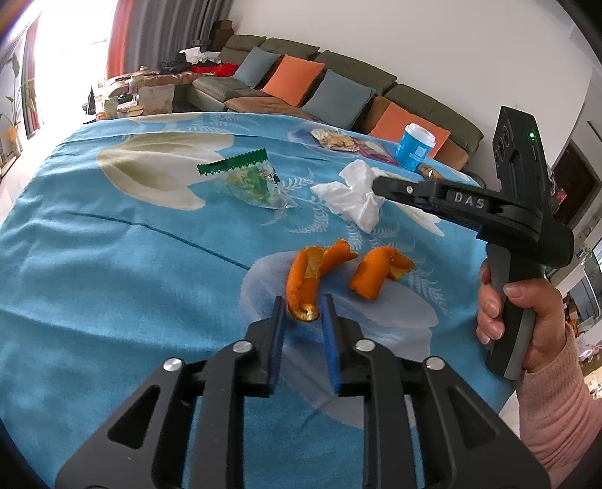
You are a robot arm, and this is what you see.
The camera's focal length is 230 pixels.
Can you tell me which is farther away, the point at (485, 277) or the point at (393, 116)?
(A) the point at (393, 116) (B) the point at (485, 277)
A

distance camera the point at (381, 214)
(A) 1024 mm (B) 219 mm (C) 474 mm (D) 2214 mm
B

Compare the depth of the point at (360, 399) and the point at (351, 280); which is closer to the camera?
(A) the point at (360, 399) (B) the point at (351, 280)
A

